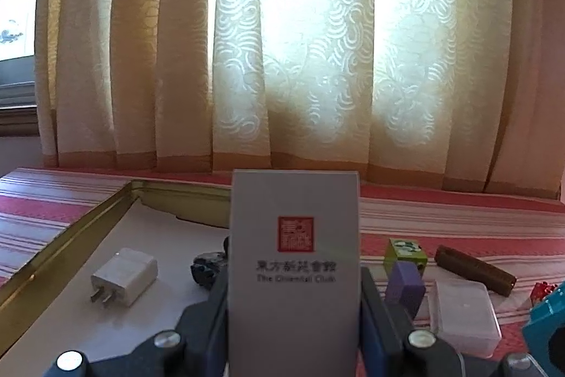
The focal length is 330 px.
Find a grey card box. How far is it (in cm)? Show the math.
Position in the image: (294, 288)
Edge pixels: (228, 289), (360, 291)
Span in the image = √((360 − 228)² + (291 − 289)²) = 132 px
Actual span ≈ 4.0 cm
Distance from the camera = focal length × actual span ÷ span in the image = 330 × 4.0 ÷ 132 = 10.0 cm
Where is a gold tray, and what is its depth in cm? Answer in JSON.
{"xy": [30, 283], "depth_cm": 17.5}
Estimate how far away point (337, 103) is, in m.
0.49
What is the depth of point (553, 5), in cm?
42.6
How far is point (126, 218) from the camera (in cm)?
32.3
